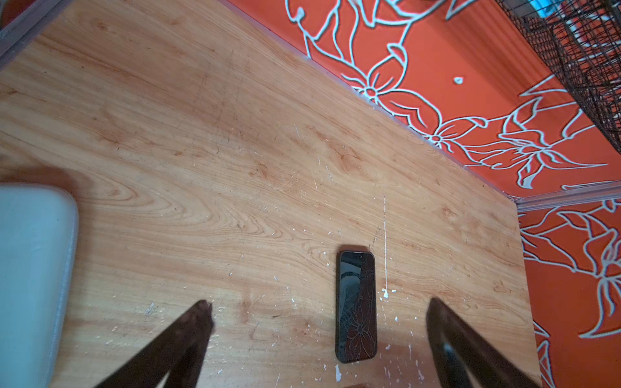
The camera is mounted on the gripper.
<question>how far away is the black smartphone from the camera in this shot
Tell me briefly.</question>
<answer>In camera coordinates, the black smartphone has a depth of 33.3 cm.</answer>
